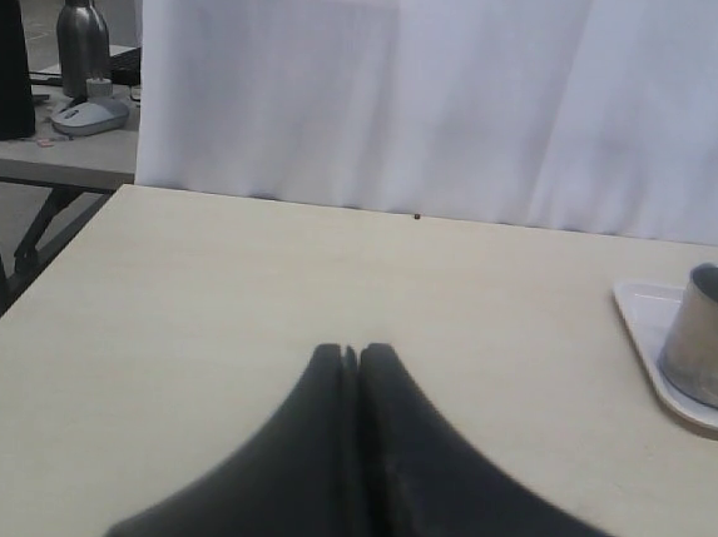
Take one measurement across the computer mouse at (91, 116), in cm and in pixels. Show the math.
True size ≈ 10.9 cm
Edge pixels: (54, 127), (128, 107)
Size in the image = √((128 - 54)² + (127 - 107)²) = 77 px
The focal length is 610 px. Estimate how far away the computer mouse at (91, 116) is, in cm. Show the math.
Distance from the camera = focal length × true size / size in the image = 610 × 10.9 / 77 = 86.4 cm
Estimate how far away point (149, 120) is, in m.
0.633
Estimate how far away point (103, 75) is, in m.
0.940
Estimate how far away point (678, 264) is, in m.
0.655
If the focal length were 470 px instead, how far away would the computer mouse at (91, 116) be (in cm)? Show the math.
Distance from the camera = focal length × true size / size in the image = 470 × 10.9 / 77 = 66.5 cm
